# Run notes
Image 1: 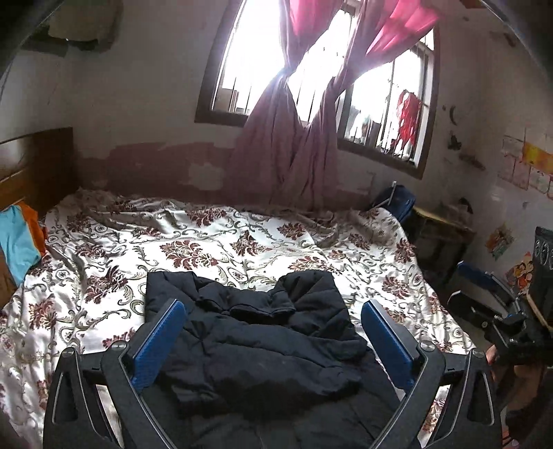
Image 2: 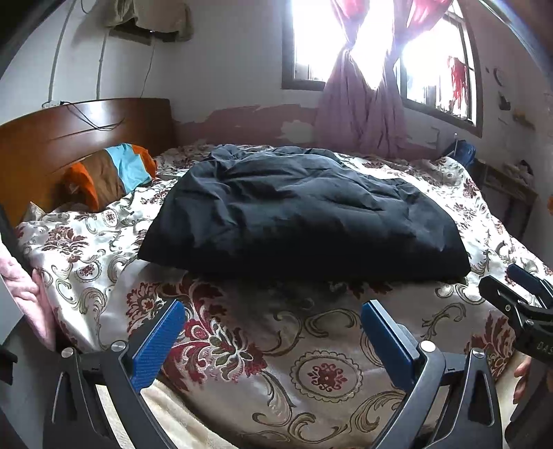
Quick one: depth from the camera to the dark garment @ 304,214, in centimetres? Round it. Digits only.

26

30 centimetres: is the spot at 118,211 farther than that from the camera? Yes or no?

yes

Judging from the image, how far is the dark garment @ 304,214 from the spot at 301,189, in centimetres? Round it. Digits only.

5

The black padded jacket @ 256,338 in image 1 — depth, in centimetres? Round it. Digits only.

38

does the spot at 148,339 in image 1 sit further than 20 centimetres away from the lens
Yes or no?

no

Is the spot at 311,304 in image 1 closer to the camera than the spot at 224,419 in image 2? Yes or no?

no

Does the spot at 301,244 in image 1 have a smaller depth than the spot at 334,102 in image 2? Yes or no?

yes

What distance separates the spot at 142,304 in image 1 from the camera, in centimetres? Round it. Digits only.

41

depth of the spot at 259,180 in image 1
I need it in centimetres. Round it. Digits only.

118

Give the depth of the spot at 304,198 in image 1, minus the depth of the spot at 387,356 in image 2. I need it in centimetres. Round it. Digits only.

120

